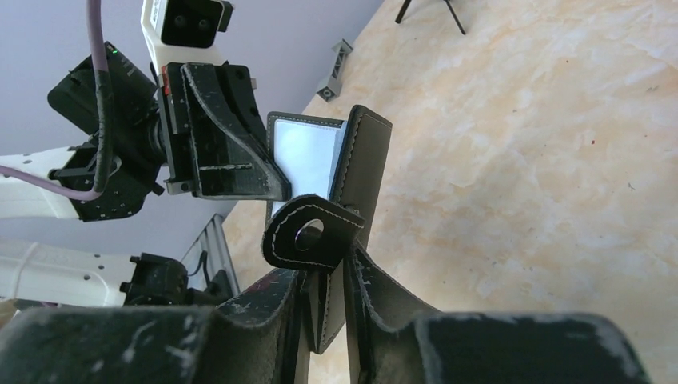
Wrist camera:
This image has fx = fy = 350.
Operator: distance camera the surface at (225, 290)
Robot: 0.561 meters
Operator: distance camera the surface at (660, 246)
Robot: 0.208 meters
Operator: distance camera the surface at (407, 205)
Robot: 0.377 meters
Operator: distance camera the surface at (497, 84)
Robot: 0.368 meters
